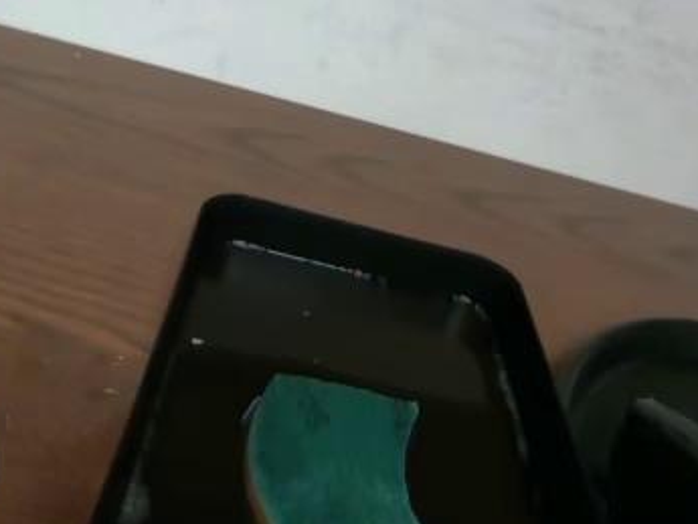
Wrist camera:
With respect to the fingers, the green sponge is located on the right.
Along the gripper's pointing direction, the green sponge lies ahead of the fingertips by 13 cm.
